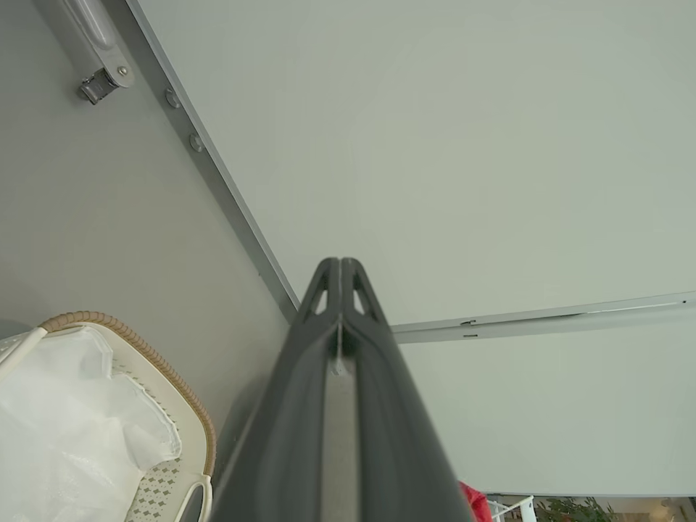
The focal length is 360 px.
(1) What's the distance to pixel (x=193, y=267) from the camera position?
1: 0.743 metres
2: 0.362 metres
3: 0.086 metres
4: 0.177 metres
Solution: 1
(2) Is pixel (x=627, y=252) nearer to the camera than pixel (x=332, y=34), or the other way round?
1: pixel (x=332, y=34)
2: pixel (x=627, y=252)
Solution: 1
(3) Is the separation between pixel (x=47, y=197) and the camera under 1.2 metres?
1: Yes
2: No
Solution: 1
(4) I want to know how far pixel (x=605, y=164) is from the camera.
1: 0.642 metres
2: 0.379 metres
Solution: 1
(5) Tell me the distance from the viewpoint to pixel (x=201, y=51).
1: 1.214 metres
2: 0.633 metres
Solution: 2
